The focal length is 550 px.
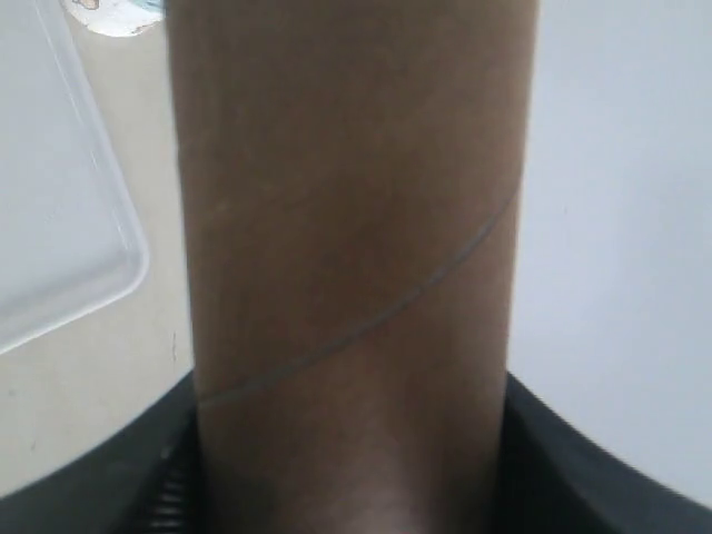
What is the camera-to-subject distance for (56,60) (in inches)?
15.33

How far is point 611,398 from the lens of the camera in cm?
47.7

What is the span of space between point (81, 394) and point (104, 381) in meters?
0.017

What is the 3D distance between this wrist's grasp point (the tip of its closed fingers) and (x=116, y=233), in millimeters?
345

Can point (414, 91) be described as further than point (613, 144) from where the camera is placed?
No

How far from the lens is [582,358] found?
1.589 feet

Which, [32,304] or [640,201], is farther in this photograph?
[640,201]

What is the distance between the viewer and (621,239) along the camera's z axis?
17.11 inches

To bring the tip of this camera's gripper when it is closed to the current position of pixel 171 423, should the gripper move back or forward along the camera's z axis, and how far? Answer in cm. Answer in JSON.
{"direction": "back", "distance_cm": 3.5}

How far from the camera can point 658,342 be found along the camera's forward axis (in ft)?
1.440

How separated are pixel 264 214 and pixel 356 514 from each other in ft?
0.142

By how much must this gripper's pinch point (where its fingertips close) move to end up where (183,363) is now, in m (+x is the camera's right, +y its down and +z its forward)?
(-0.141, 0.066, 0.335)

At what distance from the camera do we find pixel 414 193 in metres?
0.067

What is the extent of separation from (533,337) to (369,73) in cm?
48.7

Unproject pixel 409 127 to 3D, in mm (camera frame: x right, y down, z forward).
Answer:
(7, -14, 65)

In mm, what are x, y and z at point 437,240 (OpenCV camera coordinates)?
(11, 0, 70)

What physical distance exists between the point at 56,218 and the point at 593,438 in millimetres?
478

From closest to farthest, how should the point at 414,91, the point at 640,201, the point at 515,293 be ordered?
the point at 414,91, the point at 640,201, the point at 515,293

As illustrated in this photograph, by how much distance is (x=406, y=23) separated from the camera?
0.063 meters

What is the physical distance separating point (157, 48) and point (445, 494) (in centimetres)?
45.3

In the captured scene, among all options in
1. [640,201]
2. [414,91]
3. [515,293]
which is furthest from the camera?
[515,293]

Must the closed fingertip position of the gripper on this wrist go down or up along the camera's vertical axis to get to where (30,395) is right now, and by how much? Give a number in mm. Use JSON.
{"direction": "down", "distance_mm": 69}

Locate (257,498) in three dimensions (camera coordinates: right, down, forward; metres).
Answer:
(-0.014, 0.036, 0.078)

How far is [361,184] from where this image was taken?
6.6 centimetres

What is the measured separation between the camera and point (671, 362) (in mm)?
436

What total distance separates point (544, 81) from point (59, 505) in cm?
44.8

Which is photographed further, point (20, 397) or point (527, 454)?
point (20, 397)
